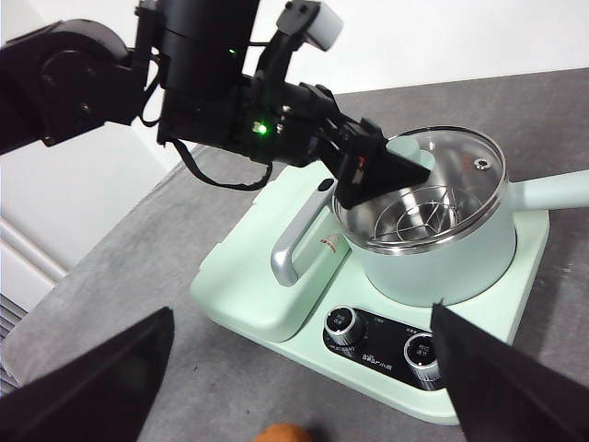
(1) depth of the spot at <275, 322>
(in mm) Answer in a sentence.
Solution: It's about 421 mm away.
(2) Estimate the real-world distance between the spot at <89, 232> and the spot at <275, 322>. (in mm) Answer in a sentence.
Solution: They're about 1320 mm apart.
(3) How much distance lies between the spot at <434, 361> and the spot at <428, 284>, point to point? (in mm) Tell me briefly.
Solution: Approximately 65 mm.
(4) How far is the spot at <58, 25> from the spot at <348, 136>? (in mm) Tell me briefly.
Solution: About 201 mm apart.
(5) I'd like the distance from the camera to the spot at <348, 136>. (in mm) Tell me briefly.
Solution: 310 mm, roughly.
(6) nearer the camera? the spot at <434, 361> or the spot at <314, 203>
Tell me briefly.
Solution: The spot at <434, 361>, I think.
(7) Of the spot at <58, 25> and the spot at <89, 232>, which one is farther from the camera? Answer in a sentence.
Solution: The spot at <89, 232> is deeper.
(8) how far away is the spot at <428, 284> from the camera in this shot
(in mm) Answer in a sentence.
Solution: It's roughly 363 mm from the lens.
